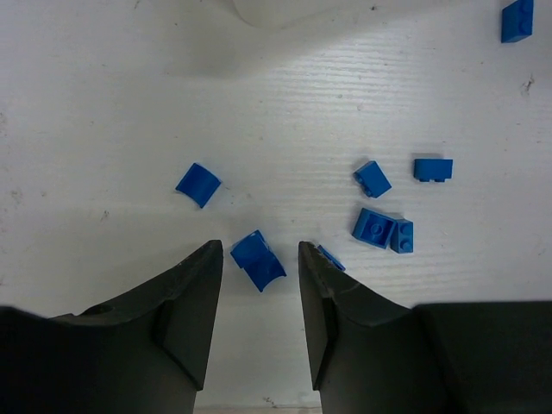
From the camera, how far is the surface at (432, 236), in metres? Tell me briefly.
0.176 meters, roughly.

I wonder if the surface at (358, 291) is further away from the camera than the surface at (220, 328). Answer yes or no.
no

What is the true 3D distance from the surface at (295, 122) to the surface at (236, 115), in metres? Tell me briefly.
Around 0.029 meters.

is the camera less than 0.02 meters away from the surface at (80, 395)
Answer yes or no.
no

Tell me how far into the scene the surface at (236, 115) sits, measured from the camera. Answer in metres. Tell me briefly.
About 0.162 meters.

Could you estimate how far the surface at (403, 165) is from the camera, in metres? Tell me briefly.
Close to 0.170 meters.

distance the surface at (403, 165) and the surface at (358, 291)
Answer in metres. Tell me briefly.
Just about 0.101 meters.

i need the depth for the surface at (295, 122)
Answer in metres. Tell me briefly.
Roughly 0.164 meters.

